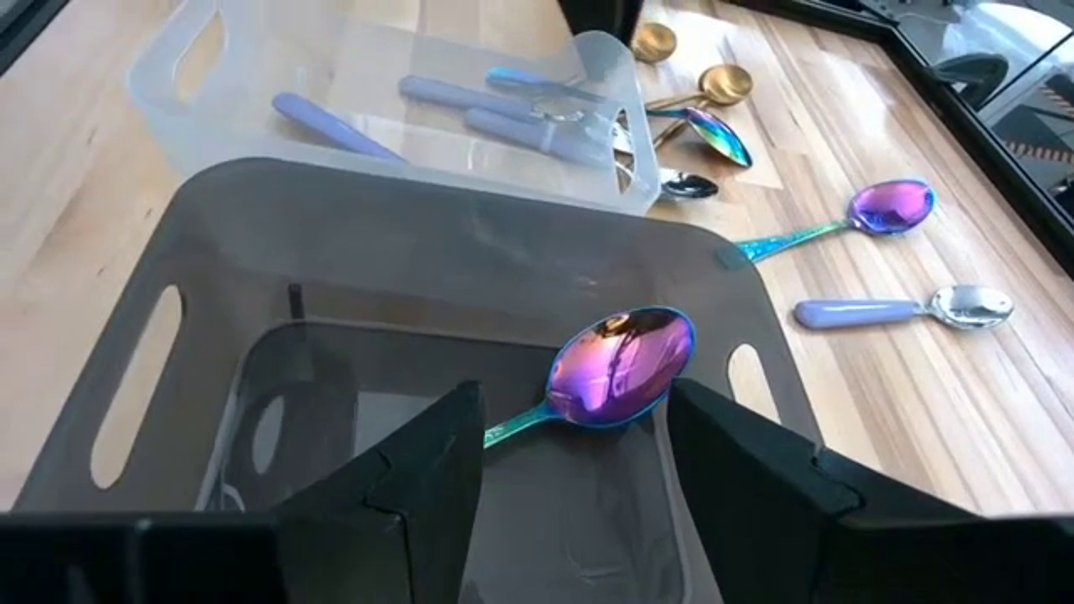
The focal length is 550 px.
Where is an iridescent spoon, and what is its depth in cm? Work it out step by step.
Position in the image: (616, 366)
Opposite edges: (566, 346), (612, 426)
Span in pixels = √((612 - 566)² + (426 - 346)²) = 92 px
Real span ≈ 3.6 cm
Distance from the camera = focal length · real span / span in pixels = 550 · 3.6 / 92 = 21.5 cm
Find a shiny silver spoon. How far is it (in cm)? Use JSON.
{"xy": [967, 307], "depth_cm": 34.6}
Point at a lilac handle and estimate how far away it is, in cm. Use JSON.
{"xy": [818, 312], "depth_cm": 31.3}
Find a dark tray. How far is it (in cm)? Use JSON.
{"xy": [292, 242], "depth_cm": 19.4}
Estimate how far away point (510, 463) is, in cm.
21.6
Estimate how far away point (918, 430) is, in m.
0.290
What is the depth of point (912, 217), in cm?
37.8
